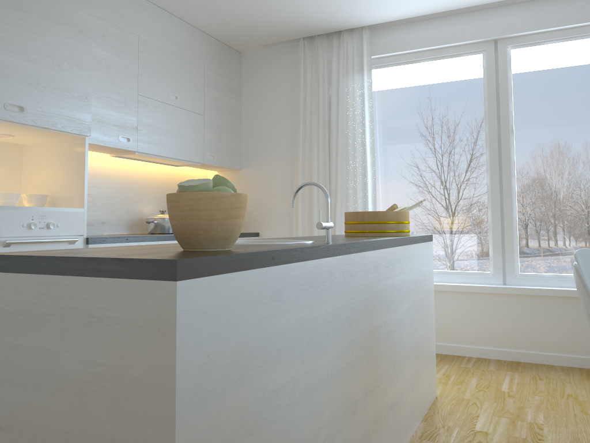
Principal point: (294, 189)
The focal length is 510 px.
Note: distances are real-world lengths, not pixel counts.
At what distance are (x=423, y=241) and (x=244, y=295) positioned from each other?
1.91m

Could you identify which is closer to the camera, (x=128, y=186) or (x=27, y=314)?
(x=27, y=314)

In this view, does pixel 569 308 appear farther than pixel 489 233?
No

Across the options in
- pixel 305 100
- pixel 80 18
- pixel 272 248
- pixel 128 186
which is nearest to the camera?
pixel 272 248

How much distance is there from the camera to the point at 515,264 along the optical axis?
12.7ft

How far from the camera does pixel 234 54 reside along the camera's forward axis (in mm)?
4893

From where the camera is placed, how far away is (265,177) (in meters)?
4.80

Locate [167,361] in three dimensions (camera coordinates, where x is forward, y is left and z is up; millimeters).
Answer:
(928, 232, -314)

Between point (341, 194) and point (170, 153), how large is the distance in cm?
145

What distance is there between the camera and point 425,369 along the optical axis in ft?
9.08

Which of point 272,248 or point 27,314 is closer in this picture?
point 27,314

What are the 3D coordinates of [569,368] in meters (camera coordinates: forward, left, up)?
(3.58, -1.93, -1.25)

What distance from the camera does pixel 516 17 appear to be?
12.8 ft

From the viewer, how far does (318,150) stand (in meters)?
4.51

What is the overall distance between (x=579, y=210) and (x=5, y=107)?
148 inches

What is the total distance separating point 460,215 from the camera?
4098 mm

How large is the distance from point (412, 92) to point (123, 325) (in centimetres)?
376

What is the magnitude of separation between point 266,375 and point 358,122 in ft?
11.0

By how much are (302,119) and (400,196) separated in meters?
1.11

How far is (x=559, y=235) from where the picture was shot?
378 centimetres

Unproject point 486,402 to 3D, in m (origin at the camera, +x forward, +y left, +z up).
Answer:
(2.90, -1.09, -1.21)

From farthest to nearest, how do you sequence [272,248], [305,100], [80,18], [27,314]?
[305,100] > [80,18] > [272,248] > [27,314]

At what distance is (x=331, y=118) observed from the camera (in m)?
4.43
